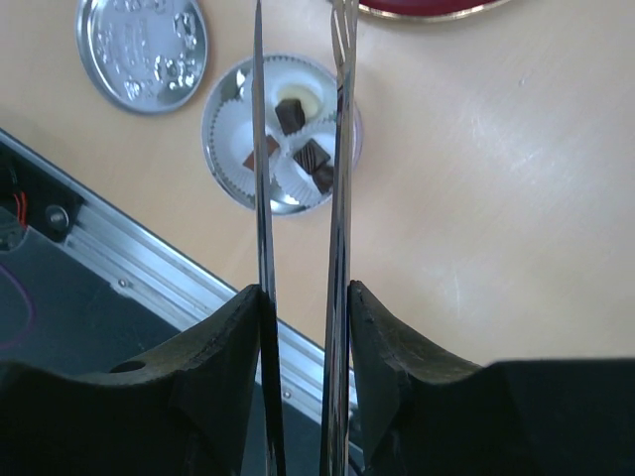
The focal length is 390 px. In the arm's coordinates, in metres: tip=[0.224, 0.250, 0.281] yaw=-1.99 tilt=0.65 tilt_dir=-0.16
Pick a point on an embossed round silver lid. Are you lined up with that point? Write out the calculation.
Embossed round silver lid: pixel (142, 47)
Where the gripper would land if lowered straight down: (363, 198)
Offset right in the picture ~ -0.219 m
Offset up in the picture ~ 0.149 m
Picture right, in the arm's axes = (cos(yaw), sin(yaw)) = (cos(-1.99), sin(-1.99)) = (-0.407, -0.913)
Picture up, in the arm's axes = (-sin(yaw), cos(yaw)) = (0.913, -0.407)
Move = offset right * picture right + offset up * picture up = -0.219 * (-0.407, -0.913) + 0.149 * (0.913, -0.407) = (0.225, 0.139) m
Target = tip + move = (0.224, 0.250) + (0.225, 0.139) = (0.449, 0.389) m
Distance to move = sqrt(0.225**2 + 0.139**2) = 0.264 m
Lined up (within 0.02 m)? 0.264 >= 0.02, so no
